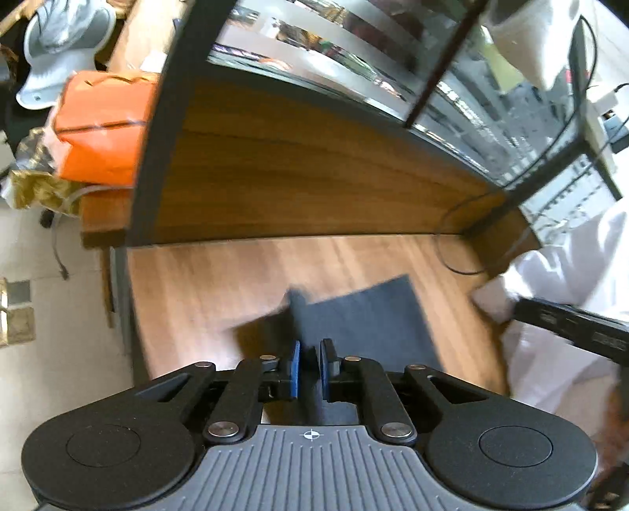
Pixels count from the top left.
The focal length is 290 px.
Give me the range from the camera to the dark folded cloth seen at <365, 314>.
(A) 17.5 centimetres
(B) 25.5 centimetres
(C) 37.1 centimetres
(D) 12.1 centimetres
(B) 25.5 centimetres
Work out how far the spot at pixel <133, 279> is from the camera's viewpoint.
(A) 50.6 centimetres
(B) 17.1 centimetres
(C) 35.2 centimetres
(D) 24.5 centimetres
(B) 17.1 centimetres
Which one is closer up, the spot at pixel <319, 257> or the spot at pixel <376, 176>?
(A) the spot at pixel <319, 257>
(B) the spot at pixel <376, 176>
(B) the spot at pixel <376, 176>
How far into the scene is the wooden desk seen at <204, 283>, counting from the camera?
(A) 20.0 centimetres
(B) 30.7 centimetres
(A) 20.0 centimetres
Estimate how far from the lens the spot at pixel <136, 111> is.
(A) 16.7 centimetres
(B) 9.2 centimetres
(A) 16.7 centimetres
